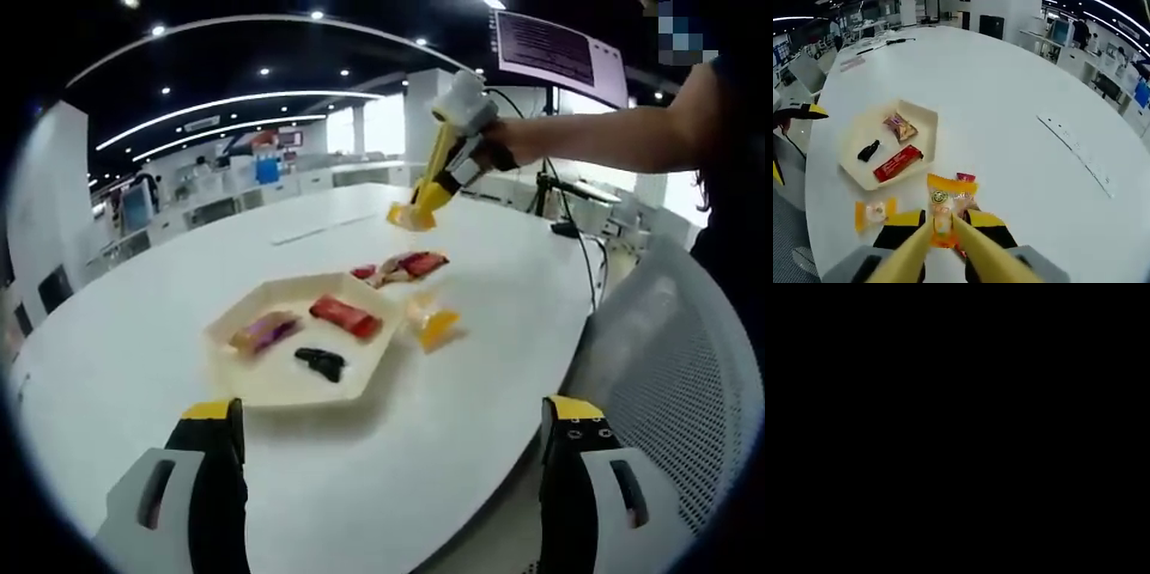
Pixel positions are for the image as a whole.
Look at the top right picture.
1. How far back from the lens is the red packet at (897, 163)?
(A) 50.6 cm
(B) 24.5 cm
(B)
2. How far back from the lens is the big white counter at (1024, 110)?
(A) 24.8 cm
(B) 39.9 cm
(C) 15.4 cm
(B)
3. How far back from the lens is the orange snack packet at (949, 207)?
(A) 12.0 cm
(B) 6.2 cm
(A)
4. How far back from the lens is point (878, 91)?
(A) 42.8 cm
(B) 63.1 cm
(A)
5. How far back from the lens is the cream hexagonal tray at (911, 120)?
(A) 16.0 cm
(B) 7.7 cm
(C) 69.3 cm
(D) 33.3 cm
(D)
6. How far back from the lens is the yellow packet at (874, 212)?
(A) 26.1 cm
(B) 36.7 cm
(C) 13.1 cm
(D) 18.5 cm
(D)
